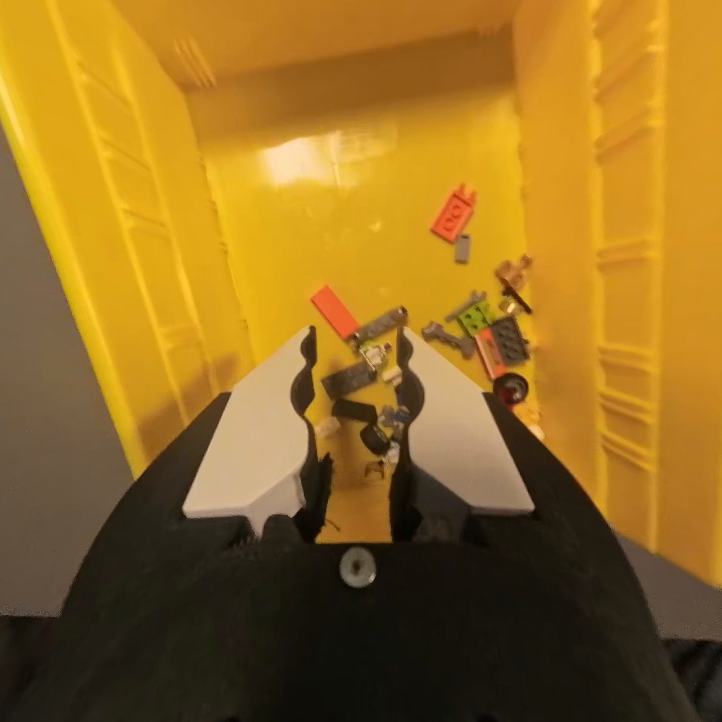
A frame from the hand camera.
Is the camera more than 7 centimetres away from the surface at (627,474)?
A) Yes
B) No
A)
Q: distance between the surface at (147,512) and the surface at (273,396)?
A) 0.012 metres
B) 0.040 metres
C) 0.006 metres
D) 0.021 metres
B)
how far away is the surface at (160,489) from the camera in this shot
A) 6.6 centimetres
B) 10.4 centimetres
A)
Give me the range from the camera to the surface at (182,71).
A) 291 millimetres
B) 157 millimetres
B)
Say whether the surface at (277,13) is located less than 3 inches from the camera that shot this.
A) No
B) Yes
A)
